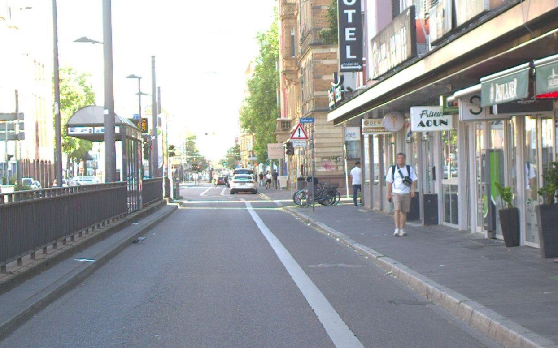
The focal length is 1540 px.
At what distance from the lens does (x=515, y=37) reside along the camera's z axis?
74.4 ft

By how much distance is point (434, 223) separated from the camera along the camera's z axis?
112 ft

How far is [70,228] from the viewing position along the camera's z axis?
24289mm

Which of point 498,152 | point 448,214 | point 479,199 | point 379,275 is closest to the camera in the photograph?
point 379,275

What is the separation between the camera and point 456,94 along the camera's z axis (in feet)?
102

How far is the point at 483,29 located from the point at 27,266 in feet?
30.1

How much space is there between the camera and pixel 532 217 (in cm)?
2629

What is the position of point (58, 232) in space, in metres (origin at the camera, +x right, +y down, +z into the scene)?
(-3.27, 0.86, 22.68)

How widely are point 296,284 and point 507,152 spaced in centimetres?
1027

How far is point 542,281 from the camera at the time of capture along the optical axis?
18.3 m

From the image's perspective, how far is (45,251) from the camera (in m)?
21.3

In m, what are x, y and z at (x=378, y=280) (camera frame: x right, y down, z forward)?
(1.35, 1.42, 20.80)

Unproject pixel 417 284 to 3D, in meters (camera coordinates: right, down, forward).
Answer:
(1.80, 1.43, 19.96)

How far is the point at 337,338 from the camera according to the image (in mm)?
13761

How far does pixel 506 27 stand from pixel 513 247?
4.09m

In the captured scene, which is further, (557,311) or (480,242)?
(480,242)

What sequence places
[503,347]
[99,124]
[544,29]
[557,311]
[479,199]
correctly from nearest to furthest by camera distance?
[503,347]
[557,311]
[544,29]
[479,199]
[99,124]

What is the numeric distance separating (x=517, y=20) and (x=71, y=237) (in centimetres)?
816

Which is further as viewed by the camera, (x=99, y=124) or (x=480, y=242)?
(x=99, y=124)

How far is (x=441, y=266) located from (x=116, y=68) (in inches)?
774

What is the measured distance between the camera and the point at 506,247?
24803mm

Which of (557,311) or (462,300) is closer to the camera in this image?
(557,311)

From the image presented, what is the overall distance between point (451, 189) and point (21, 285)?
20.1 meters
